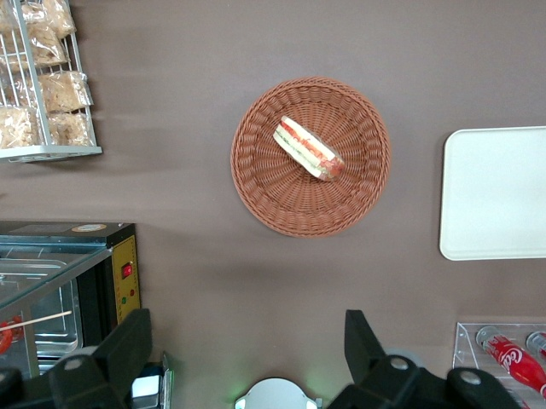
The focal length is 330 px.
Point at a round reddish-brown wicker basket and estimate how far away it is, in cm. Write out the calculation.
Location: (255, 183)
Edges: (230, 157), (390, 157)
Size in the image = 390 − 230 = 160 px
Real size ≈ 29.2 cm
Distance from the camera = focal length × real size / size in the image = 330 × 29.2 / 160 = 60.2 cm
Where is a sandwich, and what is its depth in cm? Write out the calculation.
Location: (309, 148)
Edges: (297, 162), (317, 137)
Size in the image = √((317 − 297)² + (162 − 137)²) = 32 px
Real size ≈ 5.2 cm
Distance from the camera = focal length × real size / size in the image = 330 × 5.2 / 32 = 53.6 cm
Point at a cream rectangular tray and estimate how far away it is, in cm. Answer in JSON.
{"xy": [494, 192], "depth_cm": 66.0}
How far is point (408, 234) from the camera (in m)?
0.685
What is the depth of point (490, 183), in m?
0.657
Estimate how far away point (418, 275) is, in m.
0.699
